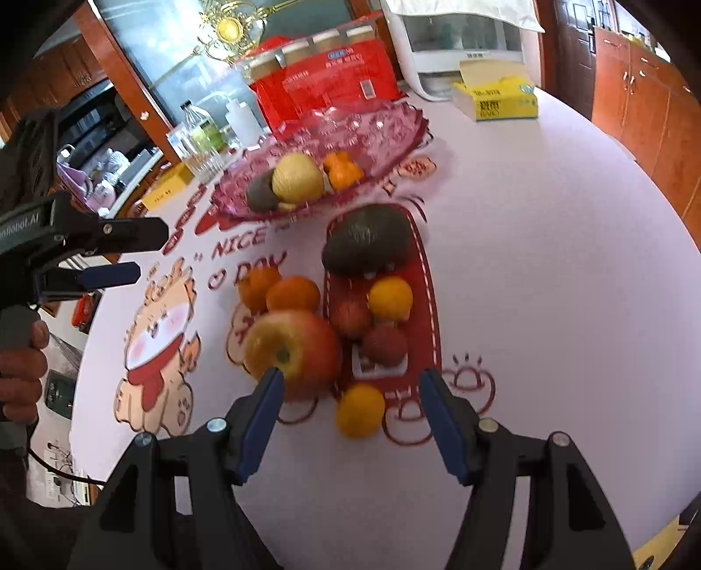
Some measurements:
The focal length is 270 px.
Operator: i need the depth for the red-yellow apple at (292, 349)
Measure in millimetres. Tell me briefly.
Robot: Roughly 163 mm from the viewpoint.
Operator: what depth is the spot at (366, 241) at
Measure in millimetres. Answer in a sentence.
Robot: The depth is 201 mm.
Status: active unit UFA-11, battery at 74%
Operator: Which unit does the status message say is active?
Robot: UFA-11
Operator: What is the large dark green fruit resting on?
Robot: A red mat-like patch on the table
Operator: what is distance of the spot at pixel (407, 354) to the camera
Measure in millimetres. Answer in a sentence.
Robot: The camera is 193 mm from the spot at pixel (407, 354).
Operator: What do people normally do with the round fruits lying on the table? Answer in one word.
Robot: Eat
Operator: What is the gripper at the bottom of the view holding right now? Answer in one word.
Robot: Nothing
